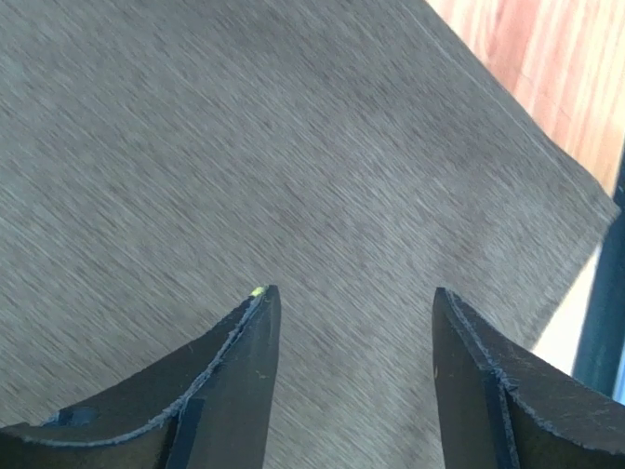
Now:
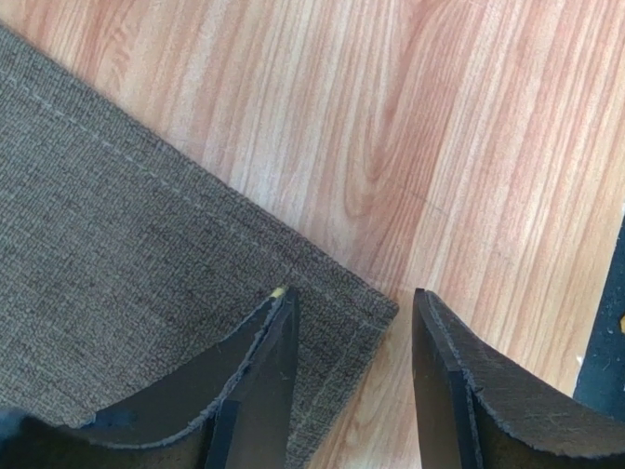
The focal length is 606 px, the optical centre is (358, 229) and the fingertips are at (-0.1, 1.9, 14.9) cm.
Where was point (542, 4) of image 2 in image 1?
out of view
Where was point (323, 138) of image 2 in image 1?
[461, 23]
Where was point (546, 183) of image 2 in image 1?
[589, 74]
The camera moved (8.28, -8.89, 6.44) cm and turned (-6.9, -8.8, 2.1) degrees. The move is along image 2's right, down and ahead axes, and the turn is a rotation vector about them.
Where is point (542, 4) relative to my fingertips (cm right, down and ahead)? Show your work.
Match in image 1: out of view, so can't triangulate
Estimated depth: about 16.9 cm
Right of the camera = (x - centre x) * depth / focal length = (542 - 358) * 16.9 / 606 = 5.1 cm
Down from the camera = (y - centre y) * depth / focal length = (4 - 229) * 16.9 / 606 = -6.3 cm
Offset = (right, down, depth) - fingertips = (5.1, -6.3, 16.9) - (-0.1, 1.9, 14.9) = (5.2, -8.2, 2.0) cm
Is that point where the fingertips would close? no
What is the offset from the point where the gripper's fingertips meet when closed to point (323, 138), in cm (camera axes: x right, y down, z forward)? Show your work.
Match in image 1: (461, 23)
Lens distortion: small
With the camera's turn undone = (461, 23) rotated by (6.9, 8.8, -2.1) degrees = (558, -79)
Parallax in x = 558 - 323 = 235 px
Pixels from centre = 558 - 358 = 200 px
Depth = (focal length * move right - pixels from centre * move ahead) / parallax = (606 * 8.28 - 200 * 6.44) / 235 = (5017.68 - 1288) / 235 = 3729.68 / 235 = 15.9 cm
Right of the camera = (x - centre x) * depth / focal length = (323 - 358) * 15.9 / 606 = -0.9 cm
Down from the camera = (y - centre y) * depth / focal length = (138 - 229) * 15.9 / 606 = -2.4 cm
Offset = (right, down, depth) - fingertips = (-0.9, -2.4, 15.9) - (-0.1, 1.9, 14.9) = (-0.8, -4.3, 1.0) cm
Is that point where the fingertips would close? no
